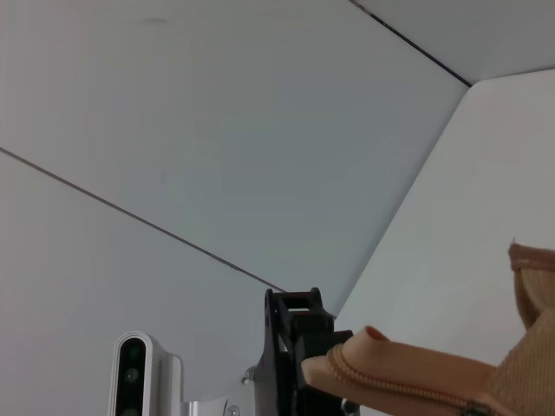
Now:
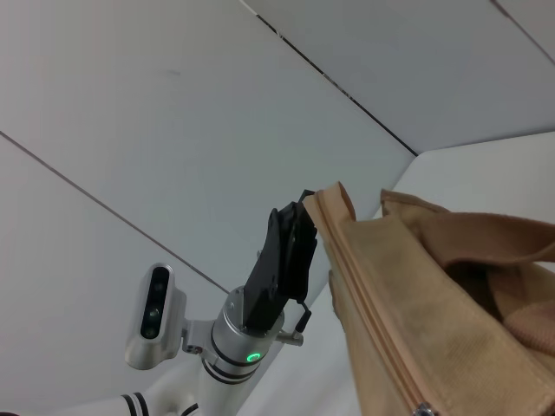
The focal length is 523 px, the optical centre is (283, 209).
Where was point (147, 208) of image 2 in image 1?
[150, 196]
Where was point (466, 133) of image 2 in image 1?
[541, 59]
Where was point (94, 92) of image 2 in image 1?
[61, 62]
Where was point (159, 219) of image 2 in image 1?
[166, 208]
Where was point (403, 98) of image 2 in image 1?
[454, 20]
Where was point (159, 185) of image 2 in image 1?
[159, 166]
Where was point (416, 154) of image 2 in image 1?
[470, 85]
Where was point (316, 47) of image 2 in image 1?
out of view
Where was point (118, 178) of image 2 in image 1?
[108, 165]
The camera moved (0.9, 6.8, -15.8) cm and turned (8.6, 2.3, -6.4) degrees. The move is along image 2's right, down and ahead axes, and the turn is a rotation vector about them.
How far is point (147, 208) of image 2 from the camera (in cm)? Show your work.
Match in image 1: (150, 196)
Lens distortion: small
Corrected for the turn = (150, 196) rotated by (-8.6, -2.3, 6.4) degrees = (125, 259)
Parallax in y = 259 - 208 = 51 px
Pixels from centre = 259 - 209 = 50 px
Depth = (focal length * move down - pixels from centre * move ahead) / parallax = (523 * 6.8 - 50 * (-15.8)) / 51 = (3556.4 - (-790)) / 51 = 4346.4 / 51 = 85.2 cm
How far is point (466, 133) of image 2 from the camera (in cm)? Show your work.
Match in image 1: (541, 59)
Lens distortion: small
Corrected for the turn = (541, 59) rotated by (-8.6, -2.3, 6.4) degrees = (519, 170)
Parallax in x = 519 - 466 = 53 px
Pixels from centre = 519 - 283 = 236 px
Depth = (focal length * move right - pixels from centre * move ahead) / parallax = (523 * 0.9 - 236 * (-15.8)) / 53 = (470.7 - (-3728.8)) / 53 = 4199.5 / 53 = 79.2 cm
